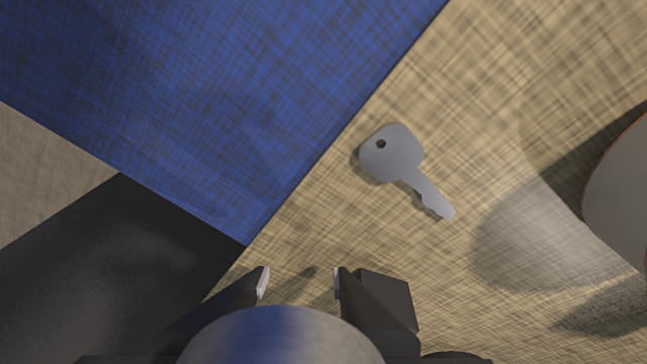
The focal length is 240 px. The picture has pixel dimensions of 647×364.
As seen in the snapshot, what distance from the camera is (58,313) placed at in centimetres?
29.9

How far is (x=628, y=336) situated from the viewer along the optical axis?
15.6 centimetres

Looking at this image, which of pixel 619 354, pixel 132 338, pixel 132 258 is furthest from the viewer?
pixel 132 258

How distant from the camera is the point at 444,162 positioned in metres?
0.10

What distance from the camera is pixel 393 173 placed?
0.328 feet

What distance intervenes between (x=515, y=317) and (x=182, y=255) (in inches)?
18.73

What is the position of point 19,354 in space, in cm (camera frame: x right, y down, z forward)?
(-32.9, 18.7, 26.3)

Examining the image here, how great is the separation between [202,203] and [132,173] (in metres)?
0.04

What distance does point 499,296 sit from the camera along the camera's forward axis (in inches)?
5.67

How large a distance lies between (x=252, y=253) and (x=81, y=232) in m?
0.39

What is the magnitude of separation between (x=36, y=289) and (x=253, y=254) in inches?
14.26

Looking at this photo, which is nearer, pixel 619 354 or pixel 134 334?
pixel 619 354

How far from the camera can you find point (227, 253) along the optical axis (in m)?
0.50

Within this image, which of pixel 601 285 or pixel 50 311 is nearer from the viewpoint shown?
pixel 601 285

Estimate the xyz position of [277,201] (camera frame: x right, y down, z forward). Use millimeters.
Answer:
(-23, 10, 121)

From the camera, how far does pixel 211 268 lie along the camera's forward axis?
18.18 inches

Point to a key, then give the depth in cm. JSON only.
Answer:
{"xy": [401, 164], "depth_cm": 9.8}

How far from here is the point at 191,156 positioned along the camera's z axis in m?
0.11
